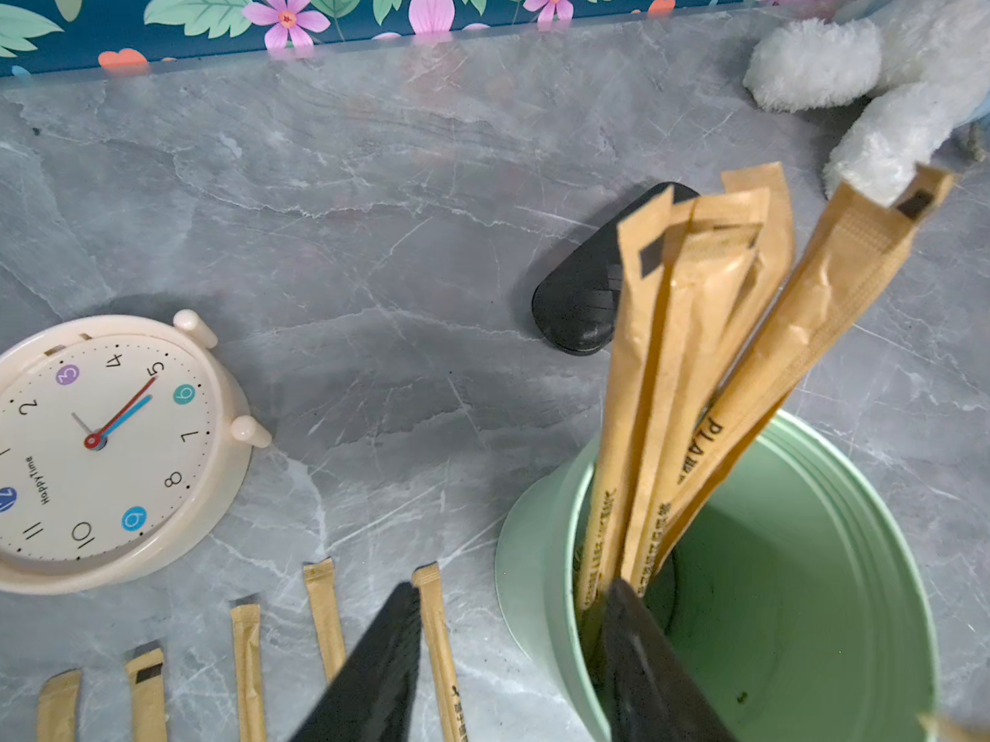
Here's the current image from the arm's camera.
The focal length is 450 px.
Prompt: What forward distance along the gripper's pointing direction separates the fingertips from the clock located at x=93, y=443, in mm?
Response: Roughly 115 mm.

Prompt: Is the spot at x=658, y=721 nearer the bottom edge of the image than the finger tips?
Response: Yes.

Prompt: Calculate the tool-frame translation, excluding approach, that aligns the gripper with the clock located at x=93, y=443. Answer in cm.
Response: Left by 20.8 cm, down by 5.1 cm.

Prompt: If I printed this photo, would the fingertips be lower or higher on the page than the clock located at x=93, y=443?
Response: Lower.

